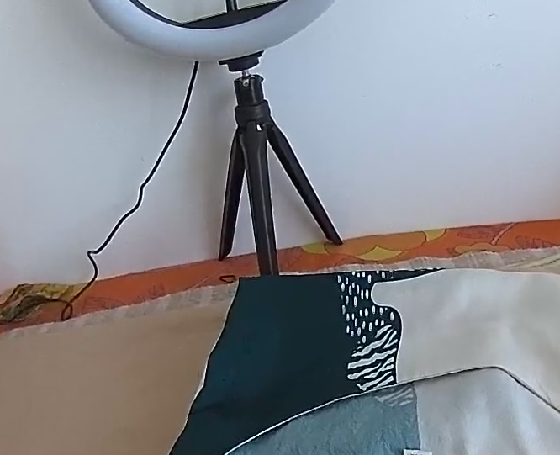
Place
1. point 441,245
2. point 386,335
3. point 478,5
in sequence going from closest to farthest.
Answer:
point 386,335 < point 478,5 < point 441,245

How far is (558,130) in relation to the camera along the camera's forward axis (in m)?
0.504

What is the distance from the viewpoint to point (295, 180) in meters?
0.514

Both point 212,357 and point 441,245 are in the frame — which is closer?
point 212,357

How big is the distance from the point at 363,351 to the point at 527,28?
0.381 metres

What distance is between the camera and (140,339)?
0.444 m

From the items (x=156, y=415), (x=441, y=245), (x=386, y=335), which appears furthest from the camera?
(x=441, y=245)

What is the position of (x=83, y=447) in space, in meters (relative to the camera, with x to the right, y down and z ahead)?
(-0.149, 0.146, 0.330)

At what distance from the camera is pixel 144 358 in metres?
0.414

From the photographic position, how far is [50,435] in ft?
1.147

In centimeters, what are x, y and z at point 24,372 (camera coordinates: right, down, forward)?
(-24.9, 11.9, 43.6)

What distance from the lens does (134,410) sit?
1.175ft

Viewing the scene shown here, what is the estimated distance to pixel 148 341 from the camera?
1.436 feet

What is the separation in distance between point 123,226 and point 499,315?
16.63 inches

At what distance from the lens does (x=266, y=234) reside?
461 mm

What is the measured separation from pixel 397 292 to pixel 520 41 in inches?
12.59

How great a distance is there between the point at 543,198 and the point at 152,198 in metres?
0.436

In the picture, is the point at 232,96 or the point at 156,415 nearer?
the point at 156,415

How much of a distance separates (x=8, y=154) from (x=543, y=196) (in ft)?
2.010

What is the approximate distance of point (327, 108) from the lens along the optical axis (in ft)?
1.689

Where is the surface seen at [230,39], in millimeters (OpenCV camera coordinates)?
(-48, -159, 422)

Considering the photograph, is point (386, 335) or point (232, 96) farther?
point (232, 96)

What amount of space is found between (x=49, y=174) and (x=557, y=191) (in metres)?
0.576
